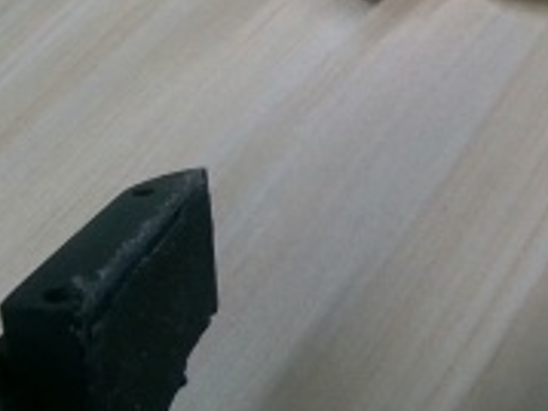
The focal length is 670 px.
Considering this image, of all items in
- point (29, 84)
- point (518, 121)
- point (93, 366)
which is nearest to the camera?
point (93, 366)

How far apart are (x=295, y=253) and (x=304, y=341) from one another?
0.059 feet

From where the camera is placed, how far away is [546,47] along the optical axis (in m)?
0.147

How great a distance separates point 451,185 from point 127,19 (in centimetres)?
8.8

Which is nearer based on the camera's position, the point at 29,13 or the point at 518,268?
the point at 518,268

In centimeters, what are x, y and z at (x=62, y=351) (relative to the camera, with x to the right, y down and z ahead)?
(-1.9, 1.4, 6.8)

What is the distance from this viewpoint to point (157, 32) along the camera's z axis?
0.164 m

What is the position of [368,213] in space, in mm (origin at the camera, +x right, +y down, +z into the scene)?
(20, 2, 137)

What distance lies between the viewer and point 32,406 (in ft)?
0.233

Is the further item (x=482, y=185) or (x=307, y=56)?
(x=307, y=56)

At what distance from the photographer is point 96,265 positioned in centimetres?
7.4

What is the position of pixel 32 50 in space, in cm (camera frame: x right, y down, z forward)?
(-5.5, -3.7, 16.7)

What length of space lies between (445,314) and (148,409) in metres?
0.065

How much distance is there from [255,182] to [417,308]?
43mm

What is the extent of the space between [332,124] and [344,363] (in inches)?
2.05

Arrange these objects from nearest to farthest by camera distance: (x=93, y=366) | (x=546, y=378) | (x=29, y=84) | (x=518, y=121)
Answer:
(x=93, y=366), (x=546, y=378), (x=518, y=121), (x=29, y=84)

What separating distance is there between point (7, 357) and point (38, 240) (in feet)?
0.255

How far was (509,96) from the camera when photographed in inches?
5.63

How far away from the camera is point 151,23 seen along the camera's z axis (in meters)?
0.166

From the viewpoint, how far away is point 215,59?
15.8 cm

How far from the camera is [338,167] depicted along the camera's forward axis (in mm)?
142

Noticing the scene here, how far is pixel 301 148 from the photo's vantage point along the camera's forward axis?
0.145 metres
